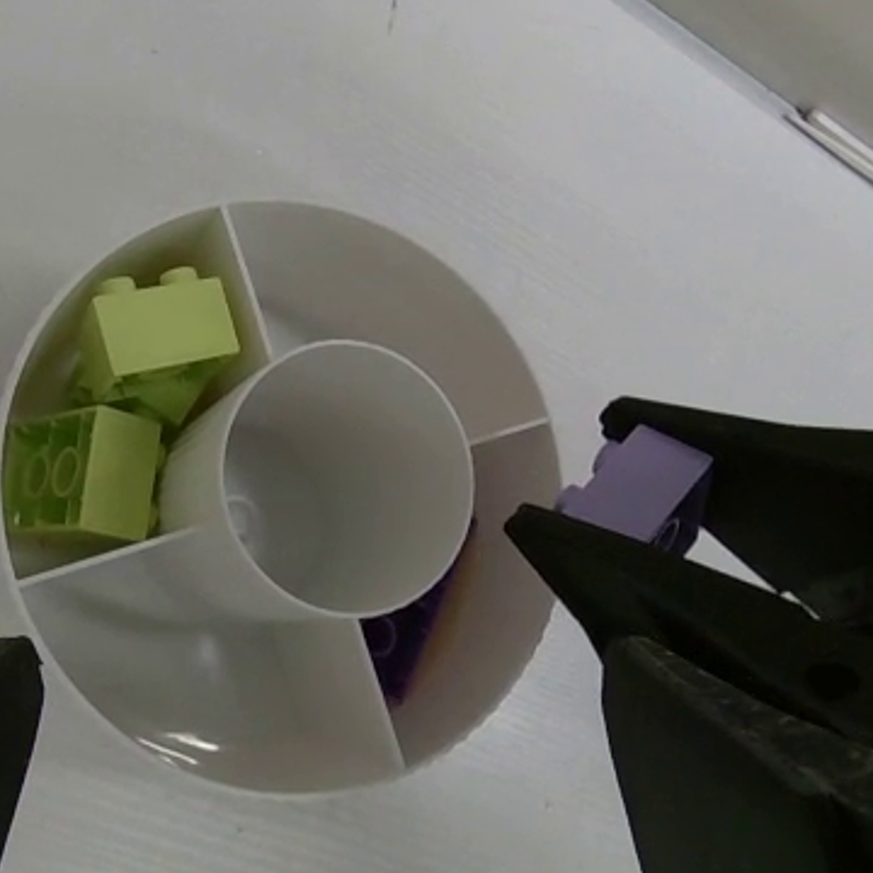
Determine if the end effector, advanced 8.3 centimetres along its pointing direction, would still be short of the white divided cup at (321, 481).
Yes.
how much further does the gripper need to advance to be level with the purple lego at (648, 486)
Approximately 0.06 metres.
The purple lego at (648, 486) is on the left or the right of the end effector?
Right.
